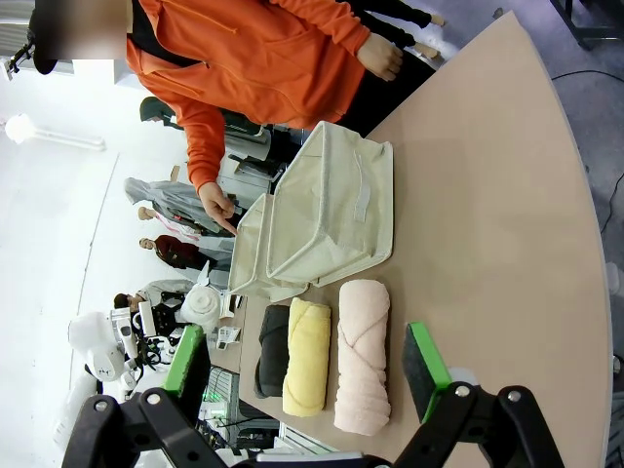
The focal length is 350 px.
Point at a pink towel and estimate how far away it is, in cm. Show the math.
Location: (362, 362)
Opposite edges: (337, 356), (385, 358)
Size in pixels = √((385 - 337)² + (358 - 356)²) = 48 px
Real size ≈ 6.8 cm
Depth = focal length × real size / size in pixels = 350 × 6.8 / 48 = 49.6 cm
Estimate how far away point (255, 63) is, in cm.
68.5
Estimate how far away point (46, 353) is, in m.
3.727
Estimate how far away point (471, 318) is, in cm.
36.5
